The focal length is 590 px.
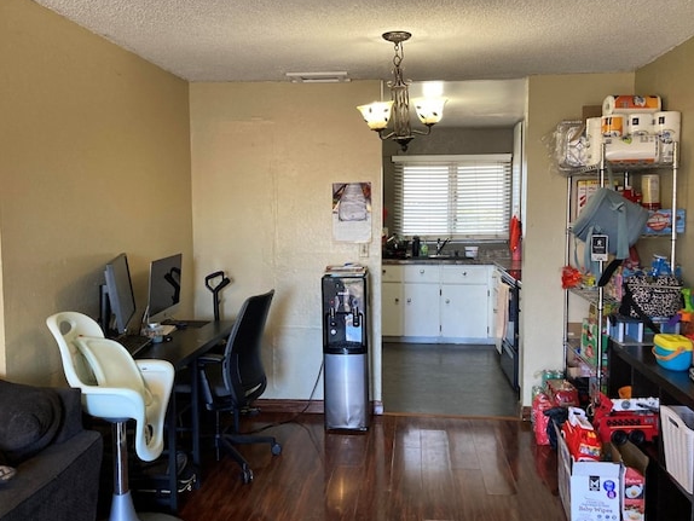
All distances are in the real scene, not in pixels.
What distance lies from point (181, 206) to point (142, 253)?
668 mm

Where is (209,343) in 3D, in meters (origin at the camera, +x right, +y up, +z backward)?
(-0.74, -0.45, -3.20)

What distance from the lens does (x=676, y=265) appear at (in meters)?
3.11

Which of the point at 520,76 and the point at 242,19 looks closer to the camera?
the point at 242,19

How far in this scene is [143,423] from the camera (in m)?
2.33

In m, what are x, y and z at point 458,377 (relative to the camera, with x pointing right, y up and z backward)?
(0.96, -1.00, -5.08)

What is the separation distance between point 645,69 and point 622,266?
129 cm

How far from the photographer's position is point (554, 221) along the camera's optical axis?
3.92 m

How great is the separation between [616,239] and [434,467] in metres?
1.56

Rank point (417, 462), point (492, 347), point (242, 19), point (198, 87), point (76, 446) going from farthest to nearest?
point (492, 347)
point (198, 87)
point (417, 462)
point (242, 19)
point (76, 446)

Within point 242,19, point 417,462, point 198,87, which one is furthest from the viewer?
point 198,87

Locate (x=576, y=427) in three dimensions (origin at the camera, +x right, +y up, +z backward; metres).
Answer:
(1.02, -0.74, -2.63)

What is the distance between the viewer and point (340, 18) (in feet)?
8.82

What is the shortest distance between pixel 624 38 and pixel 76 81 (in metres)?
2.70

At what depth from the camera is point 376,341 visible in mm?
4171

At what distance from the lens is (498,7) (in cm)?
254

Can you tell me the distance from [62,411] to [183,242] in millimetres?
2029

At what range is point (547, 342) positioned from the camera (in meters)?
4.00

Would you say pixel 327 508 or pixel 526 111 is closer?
pixel 327 508

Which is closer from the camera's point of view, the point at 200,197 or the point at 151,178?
the point at 151,178

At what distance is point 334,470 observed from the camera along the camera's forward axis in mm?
3284

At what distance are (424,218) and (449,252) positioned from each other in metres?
0.47

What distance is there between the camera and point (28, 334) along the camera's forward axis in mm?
2452
